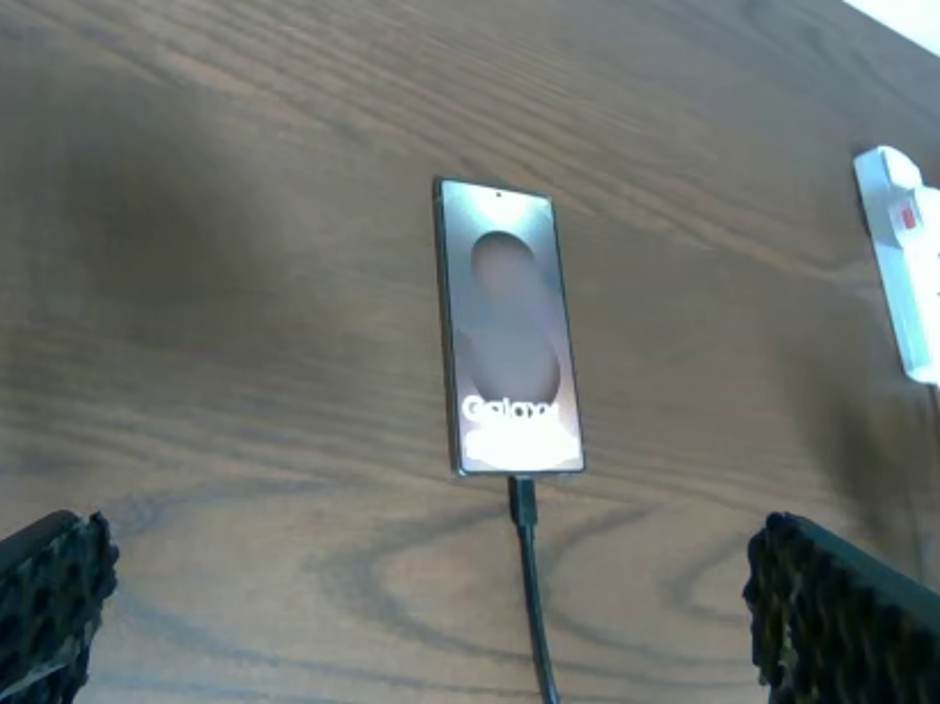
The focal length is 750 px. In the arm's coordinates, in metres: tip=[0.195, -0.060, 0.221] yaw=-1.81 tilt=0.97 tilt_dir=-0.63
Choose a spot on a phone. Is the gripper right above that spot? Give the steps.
Phone: at (499, 261)
Going straight down, the gripper lands at: (132, 591)
Error right in the image ~ 0.164 m
Error up in the image ~ 0.174 m
Image right, in the arm's axes = (cos(yaw), sin(yaw)) = (cos(-1.81), sin(-1.81)) = (-0.237, -0.972)
Image up, in the arm's axes = (-sin(yaw), cos(yaw)) = (0.972, -0.237)
Move = error right * image right + error up * image up = 0.164 * (-0.237, -0.972) + 0.174 * (0.972, -0.237) = (0.130, -0.201) m
New position = tip + move = (0.195, -0.060) + (0.130, -0.201) = (0.325, -0.261) m
Length of the move = sqrt(0.130**2 + (-0.201)**2) = 0.239 m
Lined up (within 0.02 m)? 0.239 >= 0.02, so no
